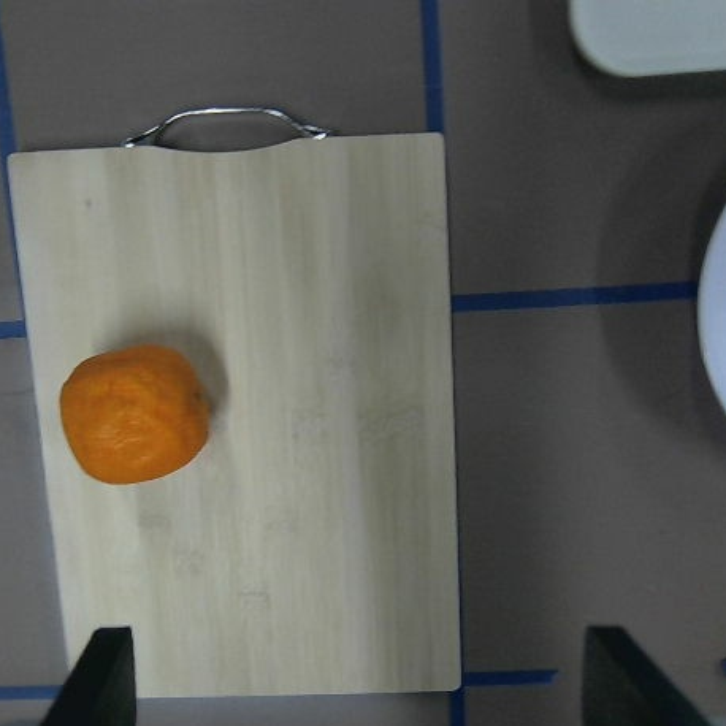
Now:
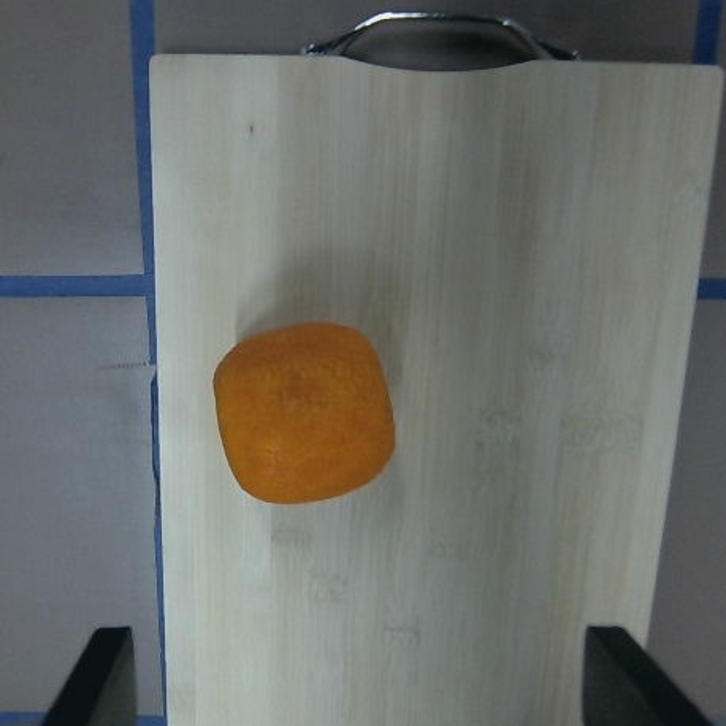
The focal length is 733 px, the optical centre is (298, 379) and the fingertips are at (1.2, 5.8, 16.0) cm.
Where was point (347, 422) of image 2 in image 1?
[152, 414]
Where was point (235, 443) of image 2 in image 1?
[72, 436]
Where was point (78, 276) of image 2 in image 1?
out of view
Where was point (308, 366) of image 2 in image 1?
[121, 375]
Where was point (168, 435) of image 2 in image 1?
[48, 444]
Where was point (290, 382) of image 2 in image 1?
[108, 388]
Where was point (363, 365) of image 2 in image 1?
[166, 372]
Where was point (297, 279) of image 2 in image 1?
[136, 316]
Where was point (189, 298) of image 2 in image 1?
[53, 332]
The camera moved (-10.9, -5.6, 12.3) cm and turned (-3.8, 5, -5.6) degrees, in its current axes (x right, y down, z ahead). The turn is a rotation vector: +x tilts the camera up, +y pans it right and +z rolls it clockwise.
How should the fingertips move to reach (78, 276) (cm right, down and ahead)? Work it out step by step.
Match in image 1: out of view, so can't triangulate
Estimated depth ≈ 30.1 cm
Right of the camera = (x − centre x) × depth / focal length = (78 − 298) × 30.1 / 733 = -9.0 cm
Down from the camera = (y − centre y) × depth / focal length = (276 − 379) × 30.1 / 733 = -4.2 cm
Offset = (right, down, depth) − fingertips = (-9.0, -4.2, 30.1) − (1.2, 5.8, 16.0) = (-10.2, -10.0, 14.1) cm
Would closing now pinch that exact spot? no
